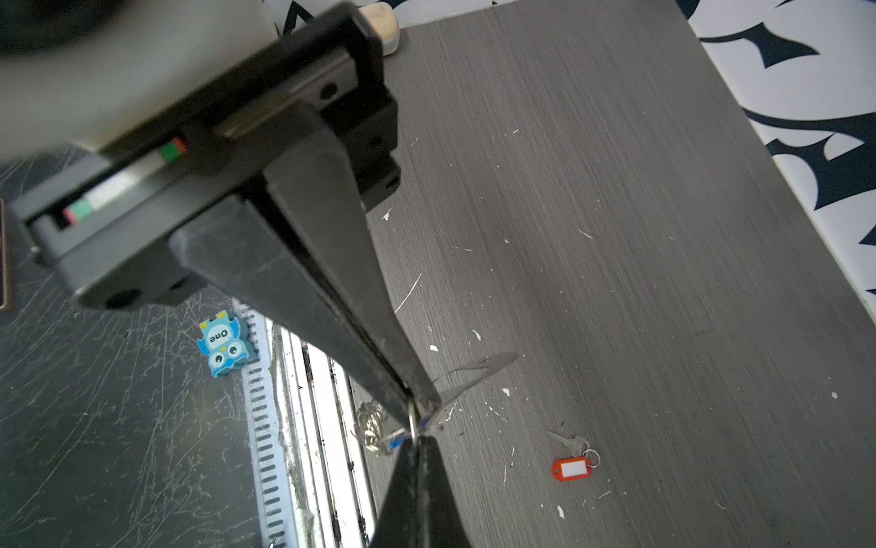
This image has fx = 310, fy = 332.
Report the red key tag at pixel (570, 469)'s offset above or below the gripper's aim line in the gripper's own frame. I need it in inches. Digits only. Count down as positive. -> +10.7
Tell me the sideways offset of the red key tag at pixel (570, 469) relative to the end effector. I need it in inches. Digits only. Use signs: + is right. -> +7.4
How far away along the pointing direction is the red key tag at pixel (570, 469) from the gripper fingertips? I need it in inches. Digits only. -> 6.6
